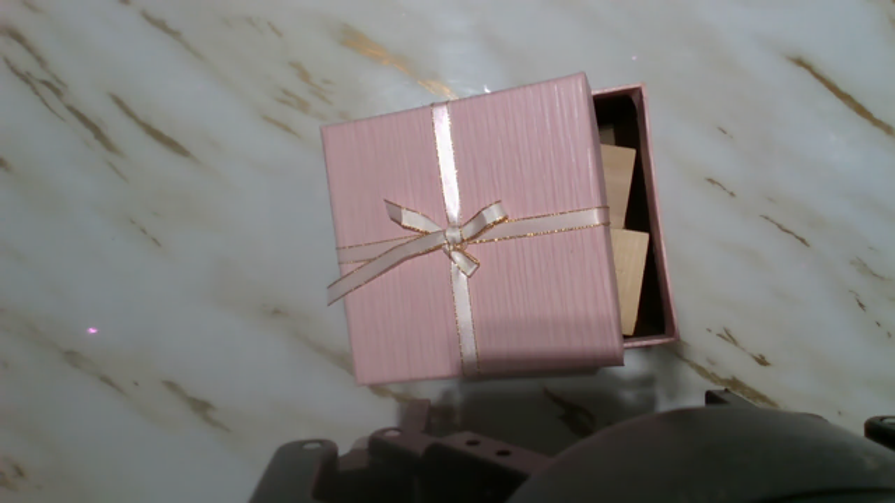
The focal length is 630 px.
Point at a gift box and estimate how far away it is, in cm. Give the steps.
Pixel: (477, 288)
Endpoints: (460, 99), (501, 375)
Span in pixels = √((501 - 460)² + (375 - 99)²) = 279 px
Physical span ≈ 15.0 cm
Distance = focal length × physical span / span in pixels = 630 × 15.0 / 279 = 33.9 cm
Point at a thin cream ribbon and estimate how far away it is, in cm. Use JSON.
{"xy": [381, 256], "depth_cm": 35.1}
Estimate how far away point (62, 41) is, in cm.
42.3
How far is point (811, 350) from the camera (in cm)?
42.2
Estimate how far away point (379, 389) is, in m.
0.43
